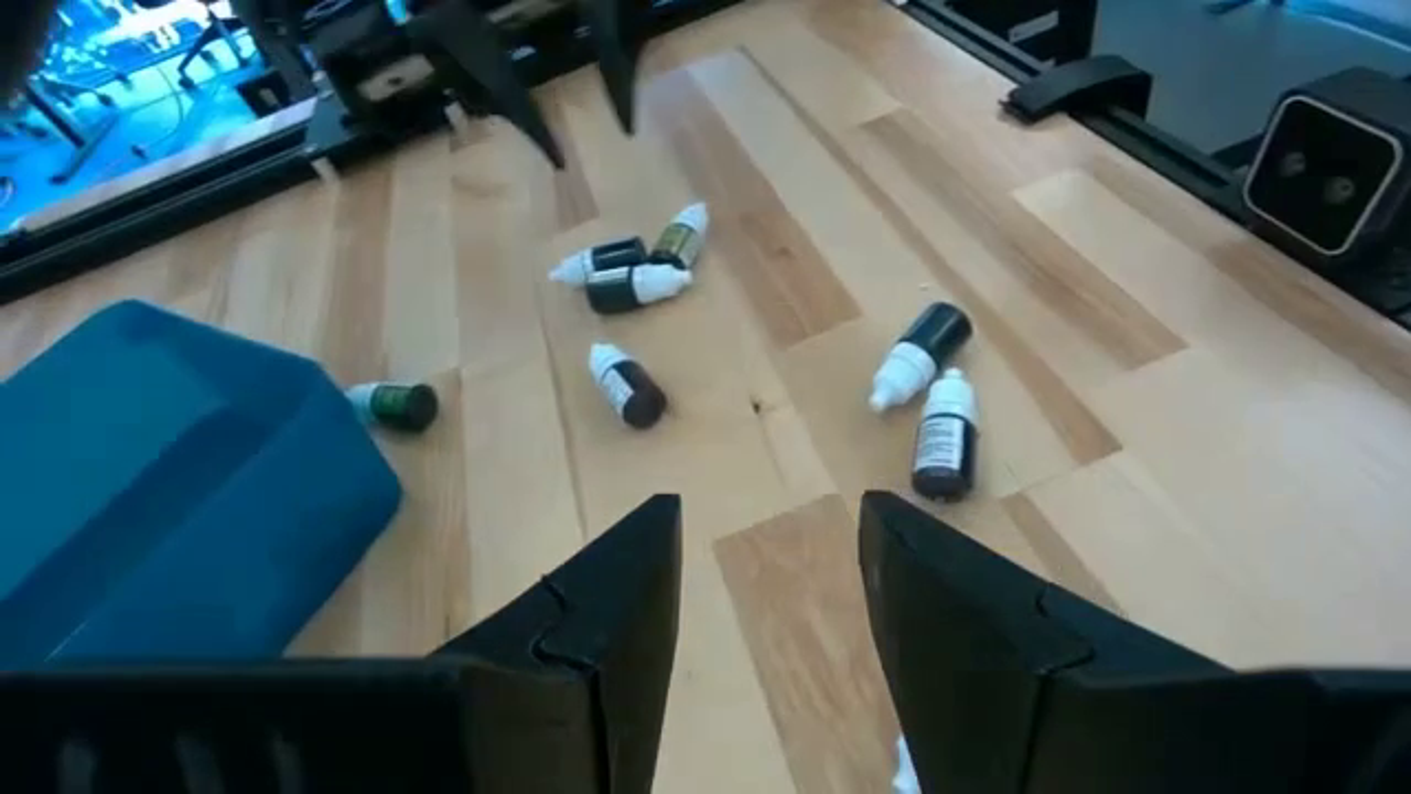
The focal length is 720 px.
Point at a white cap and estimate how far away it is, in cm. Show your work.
Position in the image: (905, 376)
Edge pixels: (870, 405), (925, 351)
Span in the image = sqrt((925 - 870)^2 + (405 - 351)^2) = 77 px
Real span ≈ 2.7 cm
Depth = focal length * real span / span in the image = 720 * 2.7 / 77 = 25.2 cm
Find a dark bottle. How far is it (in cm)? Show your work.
Position in the image: (942, 466)
Edge pixels: (918, 434), (975, 434)
Span in the image = 975 - 918 = 57 px
Real span ≈ 1.8 cm
Depth = focal length * real span / span in the image = 720 * 1.8 / 57 = 22.7 cm
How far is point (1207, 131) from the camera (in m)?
1.58
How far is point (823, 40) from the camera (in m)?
0.47
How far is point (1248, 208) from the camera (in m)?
0.26
